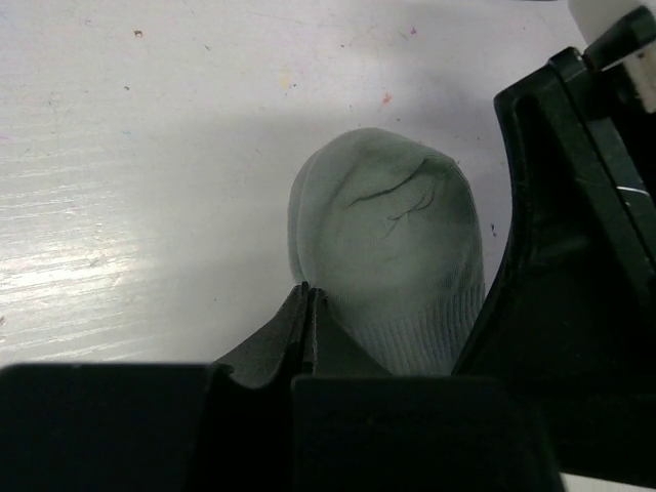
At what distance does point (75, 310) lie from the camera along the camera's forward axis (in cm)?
12.9

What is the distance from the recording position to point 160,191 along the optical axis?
144 millimetres

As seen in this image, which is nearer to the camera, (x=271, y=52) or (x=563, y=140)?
(x=563, y=140)

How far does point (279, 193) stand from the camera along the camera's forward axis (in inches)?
6.23

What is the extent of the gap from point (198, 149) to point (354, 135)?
64 millimetres

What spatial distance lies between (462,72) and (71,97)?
0.174 m

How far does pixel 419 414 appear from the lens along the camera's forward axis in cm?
3.2

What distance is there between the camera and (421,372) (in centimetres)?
15.9

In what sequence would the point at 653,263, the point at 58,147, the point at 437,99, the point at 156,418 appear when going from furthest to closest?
1. the point at 437,99
2. the point at 58,147
3. the point at 653,263
4. the point at 156,418

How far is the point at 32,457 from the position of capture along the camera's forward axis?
0.097 feet

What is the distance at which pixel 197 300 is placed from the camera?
142 millimetres

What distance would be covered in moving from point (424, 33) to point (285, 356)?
0.181 meters

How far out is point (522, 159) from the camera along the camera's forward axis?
0.283 feet

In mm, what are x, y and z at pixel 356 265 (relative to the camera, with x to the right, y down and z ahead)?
(12, 7, 158)

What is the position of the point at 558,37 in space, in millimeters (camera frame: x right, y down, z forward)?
(134, -122, 230)

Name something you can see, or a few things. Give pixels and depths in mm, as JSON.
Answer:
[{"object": "socks", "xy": [390, 241], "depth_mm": 163}]

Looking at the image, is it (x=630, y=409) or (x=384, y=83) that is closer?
(x=630, y=409)

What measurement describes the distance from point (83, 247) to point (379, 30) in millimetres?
158
